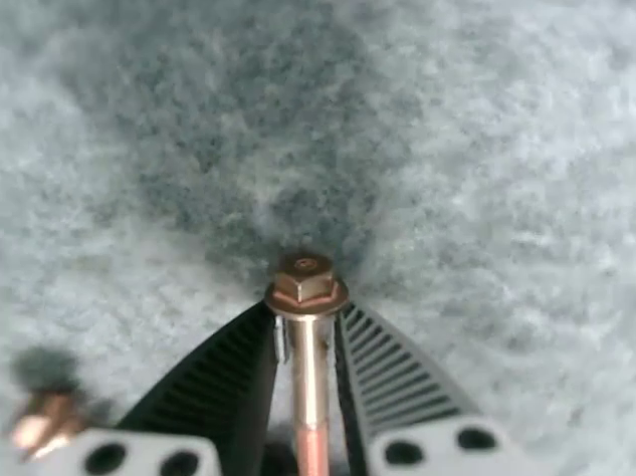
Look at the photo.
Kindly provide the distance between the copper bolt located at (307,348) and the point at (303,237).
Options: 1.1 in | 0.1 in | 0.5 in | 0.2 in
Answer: 1.1 in
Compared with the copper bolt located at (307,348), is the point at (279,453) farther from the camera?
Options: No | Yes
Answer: Yes
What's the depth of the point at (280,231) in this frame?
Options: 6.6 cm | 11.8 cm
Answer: 11.8 cm
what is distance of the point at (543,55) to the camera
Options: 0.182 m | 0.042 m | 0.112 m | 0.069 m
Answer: 0.112 m
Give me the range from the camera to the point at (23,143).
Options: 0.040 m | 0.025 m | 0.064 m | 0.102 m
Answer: 0.102 m
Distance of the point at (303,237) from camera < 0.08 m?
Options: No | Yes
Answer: No
